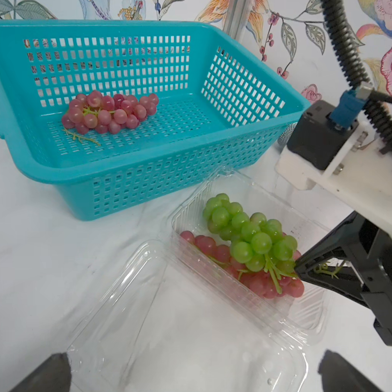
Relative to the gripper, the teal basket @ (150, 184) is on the left.
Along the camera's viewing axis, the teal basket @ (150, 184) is 28.9 centimetres out.
